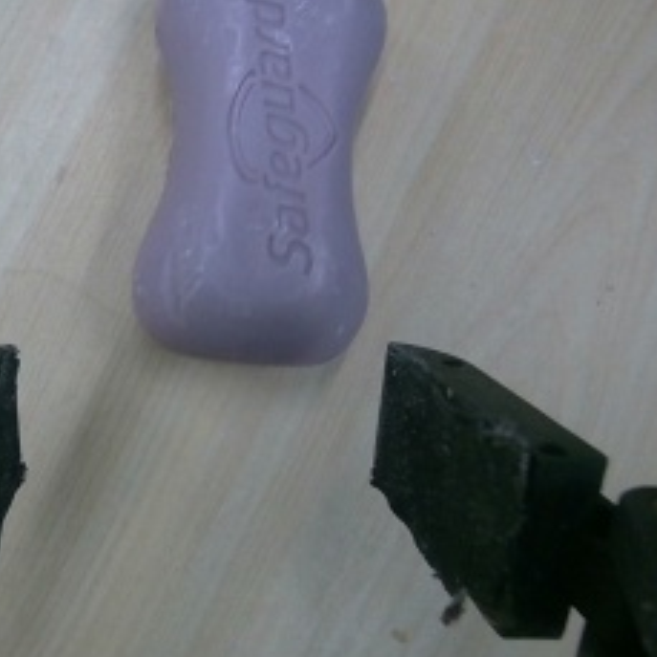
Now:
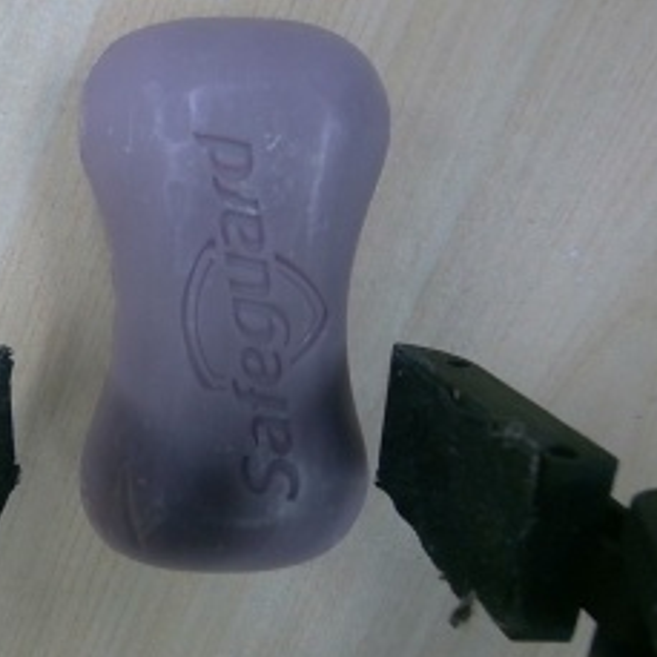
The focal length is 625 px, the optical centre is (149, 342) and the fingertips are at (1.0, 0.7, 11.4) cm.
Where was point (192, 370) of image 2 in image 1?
[233, 165]
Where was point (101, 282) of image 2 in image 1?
[156, 152]
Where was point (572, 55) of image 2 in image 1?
[528, 13]
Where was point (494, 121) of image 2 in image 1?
[469, 56]
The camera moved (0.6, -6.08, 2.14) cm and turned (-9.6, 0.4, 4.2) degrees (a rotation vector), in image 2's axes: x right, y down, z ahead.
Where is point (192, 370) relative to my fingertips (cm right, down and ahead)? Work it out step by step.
Match in image 1: (233, 165)
Lens distortion: small
Without the rotation = (233, 165) rotated by (9.6, -0.4, -4.2) degrees = (216, 39)
Shift in y = 39 - 370 = -331 px
Pixels from centre = 39 - 342 = -303 px
Depth = (focal length · move down - pixels from centre · move ahead) / shift = (625 · (-6.08) - (-303) · 2.14) / (-331) = (-3800 - (-648.42)) / (-331) = -3151.58 / (-331) = 9.5 cm
Right of the camera = (x - centre x) · depth / focal length = (192 - 149) · 9.5 / 625 = 0.7 cm
Down from the camera = (y - centre y) · depth / focal length = (370 - 342) · 9.5 / 625 = 0.4 cm
Offset = (right, down, depth) - fingertips = (0.7, 0.4, 9.5) - (1.0, 0.7, 11.4) = (-0.3, -0.3, -1.9) cm
Between the fingers? yes
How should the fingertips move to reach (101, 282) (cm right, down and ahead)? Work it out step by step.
Match in image 1: (156, 152)
Lens distortion: small
Without the rotation = (156, 152) rotated by (9.6, -0.4, -4.2) degrees = (133, 31)
Shift in y = 31 - 282 = -251 px
Pixels from centre = 31 - 342 = -311 px
Depth = (focal length · move down - pixels from centre · move ahead) / shift = (625 · (-6.08) - (-311) · 2.14) / (-251) = (-3800 - (-665.54)) / (-251) = -3134.46 / (-251) = 12.5 cm
Right of the camera = (x - centre x) · depth / focal length = (101 - 149) · 12.5 / 625 = -1.0 cm
Down from the camera = (y - centre y) · depth / focal length = (282 - 342) · 12.5 / 625 = -1.2 cm
Offset = (right, down, depth) - fingertips = (-1.0, -1.2, 12.5) - (1.0, 0.7, 11.4) = (-2.0, -1.9, 1.1) cm
Between the fingers? no
